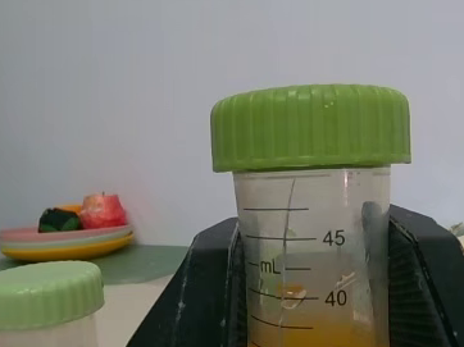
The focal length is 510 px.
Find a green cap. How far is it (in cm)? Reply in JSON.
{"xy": [317, 126], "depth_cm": 7.8}
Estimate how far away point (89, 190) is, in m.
0.866
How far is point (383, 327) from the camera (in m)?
0.088
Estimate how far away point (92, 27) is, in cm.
80.9
